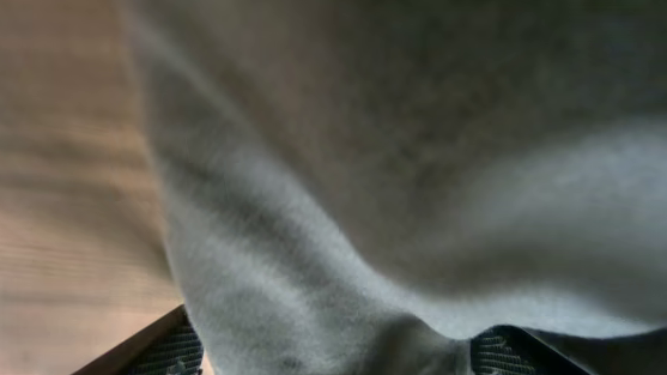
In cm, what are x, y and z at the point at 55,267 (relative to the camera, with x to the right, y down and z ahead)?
(-6.2, 1.8, 8.8)

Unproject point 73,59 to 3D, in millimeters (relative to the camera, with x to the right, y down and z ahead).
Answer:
(-27, -13, 41)

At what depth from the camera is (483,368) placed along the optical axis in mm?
93

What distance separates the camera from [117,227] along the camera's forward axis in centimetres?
7.2

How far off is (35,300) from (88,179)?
68 mm

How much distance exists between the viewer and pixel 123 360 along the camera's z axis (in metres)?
0.067

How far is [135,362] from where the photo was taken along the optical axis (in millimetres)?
70

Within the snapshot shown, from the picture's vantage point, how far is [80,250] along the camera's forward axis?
0.265ft

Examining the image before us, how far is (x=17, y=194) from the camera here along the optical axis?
0.064 m

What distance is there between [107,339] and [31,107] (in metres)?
0.107

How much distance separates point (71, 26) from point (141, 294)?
78 mm

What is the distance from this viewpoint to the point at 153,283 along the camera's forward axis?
9.3 centimetres

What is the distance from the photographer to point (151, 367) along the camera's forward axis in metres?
0.075

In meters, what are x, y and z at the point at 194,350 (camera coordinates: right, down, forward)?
(-0.034, 0.040, 0.095)

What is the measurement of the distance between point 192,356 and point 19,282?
0.046 m

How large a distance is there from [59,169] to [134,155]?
14 mm

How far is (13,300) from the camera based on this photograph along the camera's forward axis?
0.104 metres
